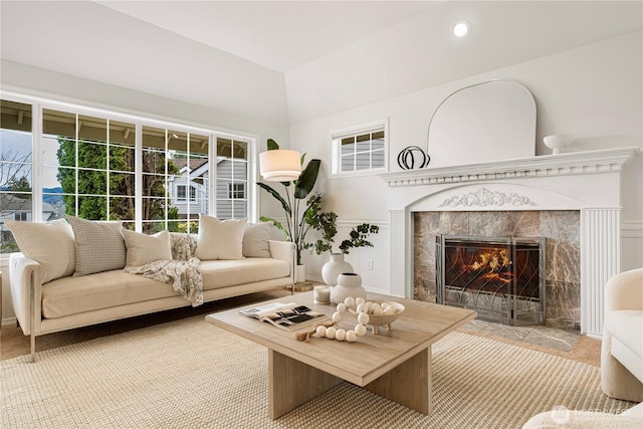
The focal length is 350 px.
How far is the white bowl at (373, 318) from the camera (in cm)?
163.0
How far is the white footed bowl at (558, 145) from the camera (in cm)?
290.8
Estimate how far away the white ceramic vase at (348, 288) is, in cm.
211.7
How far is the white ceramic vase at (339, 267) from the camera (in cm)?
250.0
